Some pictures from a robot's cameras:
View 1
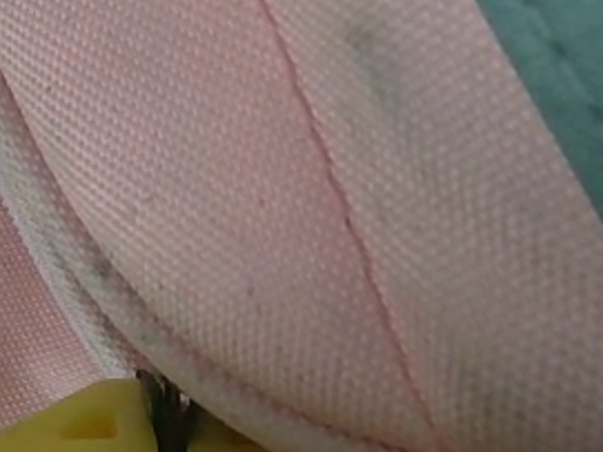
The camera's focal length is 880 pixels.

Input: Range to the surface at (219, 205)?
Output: approx. 2.8 inches
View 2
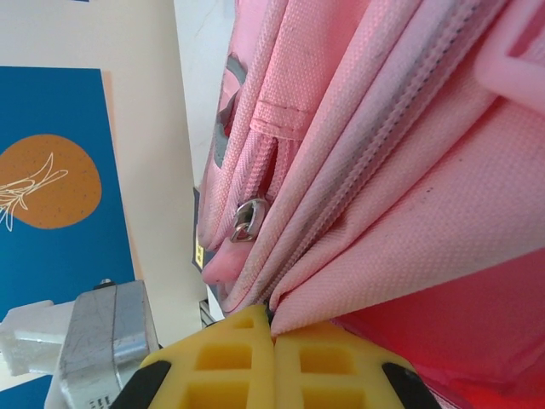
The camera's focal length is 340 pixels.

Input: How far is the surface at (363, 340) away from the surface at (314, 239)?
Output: approx. 1.0 inches
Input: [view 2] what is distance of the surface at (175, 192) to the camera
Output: approx. 26.6 inches
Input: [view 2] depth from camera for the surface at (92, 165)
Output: approx. 23.5 inches
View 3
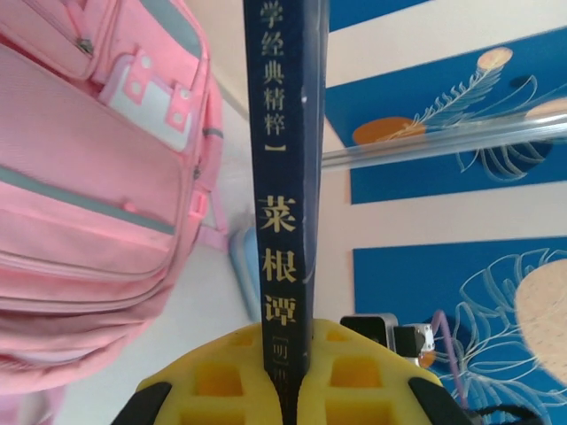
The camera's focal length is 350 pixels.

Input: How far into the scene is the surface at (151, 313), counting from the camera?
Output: approx. 13.7 inches
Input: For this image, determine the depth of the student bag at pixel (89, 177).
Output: approx. 11.1 inches
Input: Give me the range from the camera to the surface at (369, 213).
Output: approx. 32.9 inches
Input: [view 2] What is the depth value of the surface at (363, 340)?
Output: approx. 2.8 inches
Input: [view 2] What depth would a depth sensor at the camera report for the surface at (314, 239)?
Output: approx. 3.1 inches
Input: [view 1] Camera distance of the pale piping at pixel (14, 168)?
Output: approx. 3.0 inches
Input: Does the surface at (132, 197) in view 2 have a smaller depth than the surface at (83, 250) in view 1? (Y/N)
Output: N
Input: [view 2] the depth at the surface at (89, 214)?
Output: approx. 23.9 inches
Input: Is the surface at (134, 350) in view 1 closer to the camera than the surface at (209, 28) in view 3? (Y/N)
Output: Y
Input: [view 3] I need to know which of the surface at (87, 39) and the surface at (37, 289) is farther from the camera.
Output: the surface at (87, 39)
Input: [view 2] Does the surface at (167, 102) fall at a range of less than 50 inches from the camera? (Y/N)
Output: Y
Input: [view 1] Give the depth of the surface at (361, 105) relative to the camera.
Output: approx. 2.5 inches
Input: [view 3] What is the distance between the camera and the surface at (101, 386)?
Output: approx. 13.6 inches
